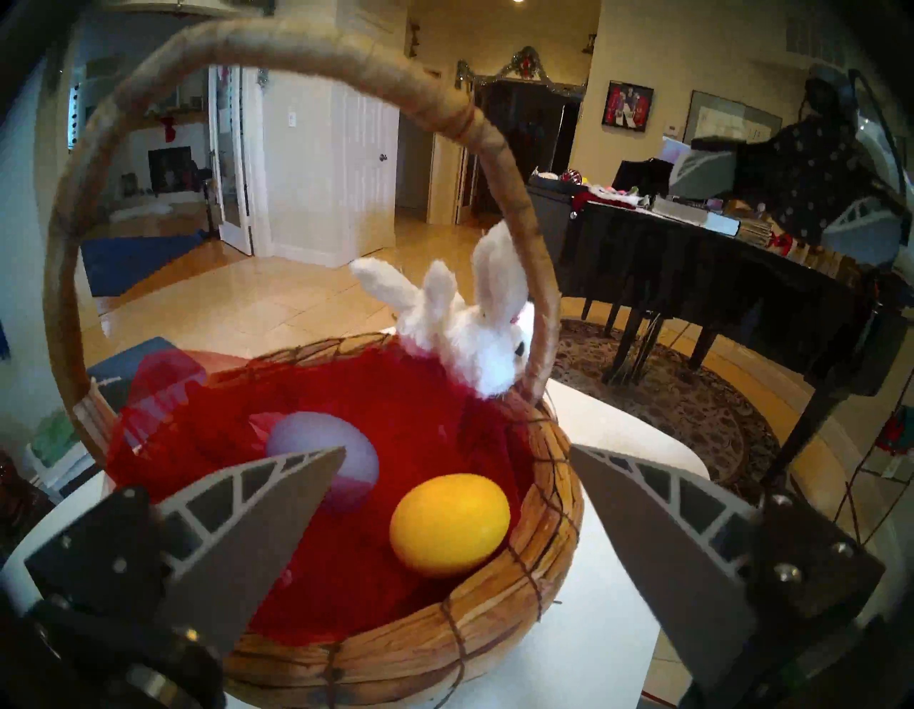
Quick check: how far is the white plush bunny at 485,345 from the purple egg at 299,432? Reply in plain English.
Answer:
Roughly 11.0 centimeters in a straight line.
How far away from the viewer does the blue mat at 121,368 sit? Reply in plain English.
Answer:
109.4 centimeters.
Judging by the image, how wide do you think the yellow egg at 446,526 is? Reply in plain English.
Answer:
Best guess: 5.0 centimeters.
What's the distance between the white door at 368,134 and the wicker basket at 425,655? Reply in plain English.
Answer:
roughly 350.5 centimeters
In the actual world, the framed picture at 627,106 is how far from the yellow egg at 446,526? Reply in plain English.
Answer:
Around 314.6 centimeters.
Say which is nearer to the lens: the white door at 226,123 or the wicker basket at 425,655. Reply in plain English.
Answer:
The wicker basket, it seems.
